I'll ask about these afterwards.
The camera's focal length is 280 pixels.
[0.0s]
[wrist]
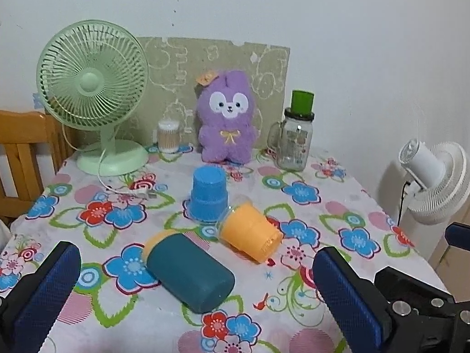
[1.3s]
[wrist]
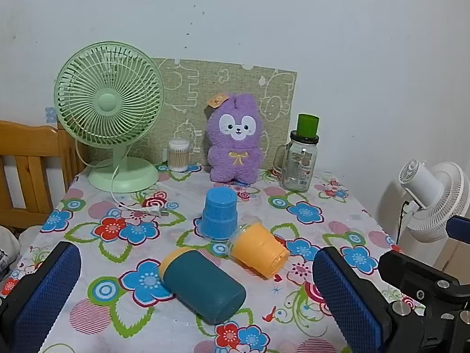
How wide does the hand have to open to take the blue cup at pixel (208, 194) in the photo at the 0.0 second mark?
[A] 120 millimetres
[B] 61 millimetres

B

